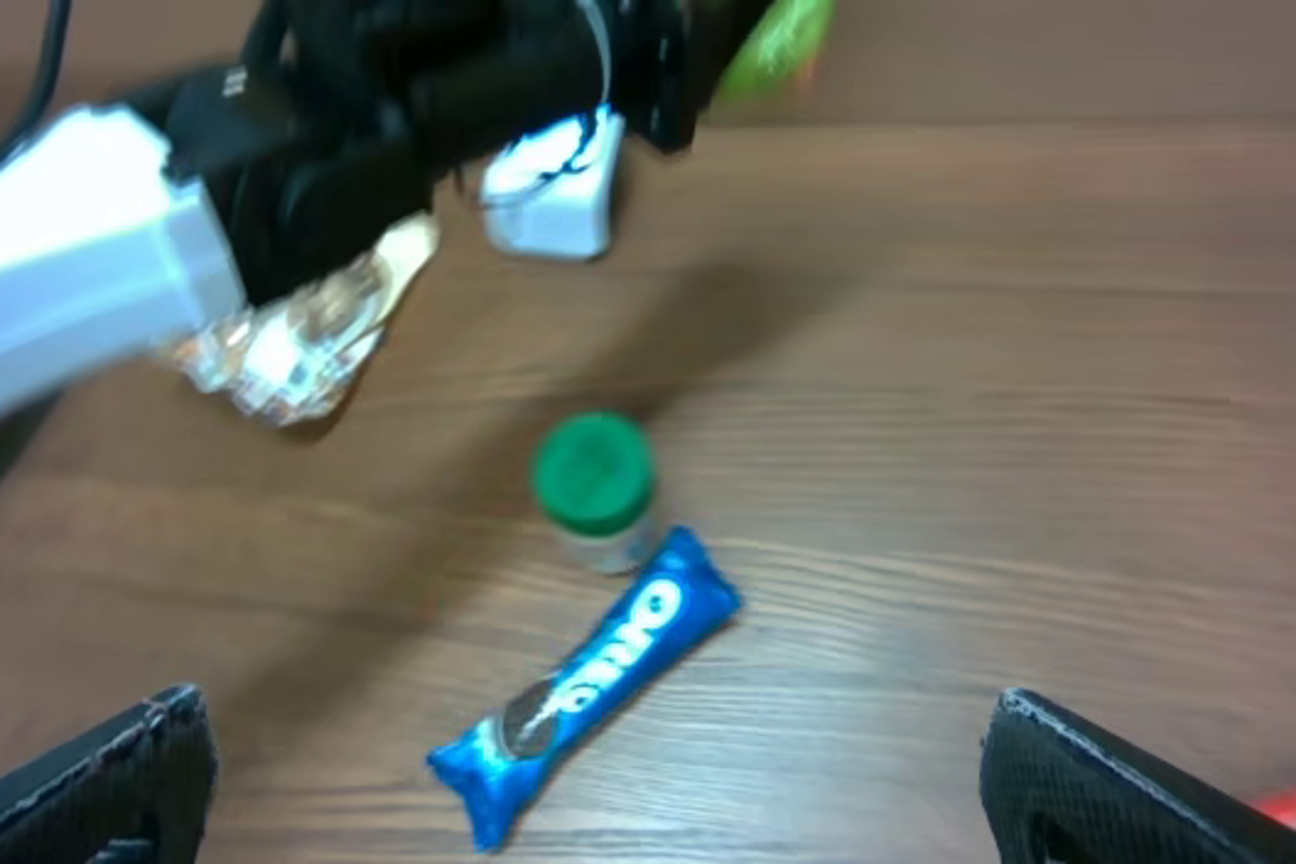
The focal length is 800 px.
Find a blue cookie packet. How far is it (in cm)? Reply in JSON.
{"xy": [681, 602], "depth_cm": 43.2}
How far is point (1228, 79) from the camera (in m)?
0.604
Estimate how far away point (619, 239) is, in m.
0.626
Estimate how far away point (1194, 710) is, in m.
0.397
